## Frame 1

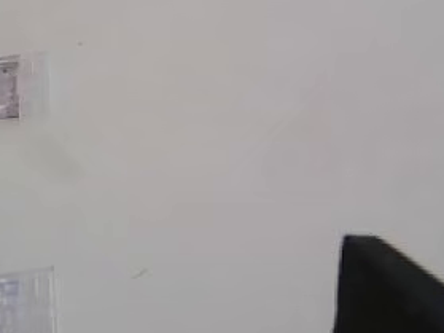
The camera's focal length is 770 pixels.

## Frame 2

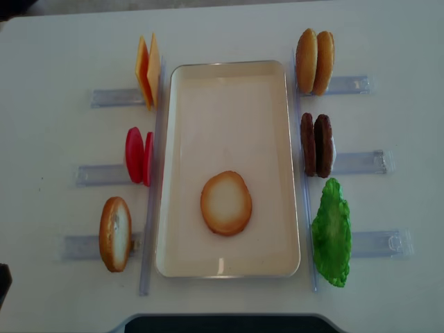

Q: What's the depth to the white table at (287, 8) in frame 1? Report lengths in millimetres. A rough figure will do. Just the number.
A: 443
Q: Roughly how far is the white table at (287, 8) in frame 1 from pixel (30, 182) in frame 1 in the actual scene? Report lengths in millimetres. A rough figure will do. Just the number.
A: 178
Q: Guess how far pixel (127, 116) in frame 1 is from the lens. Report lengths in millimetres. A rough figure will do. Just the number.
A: 392
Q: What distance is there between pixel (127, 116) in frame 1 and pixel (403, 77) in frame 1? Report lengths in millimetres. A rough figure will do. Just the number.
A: 147
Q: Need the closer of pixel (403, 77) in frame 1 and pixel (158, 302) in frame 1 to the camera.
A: pixel (158, 302) in frame 1
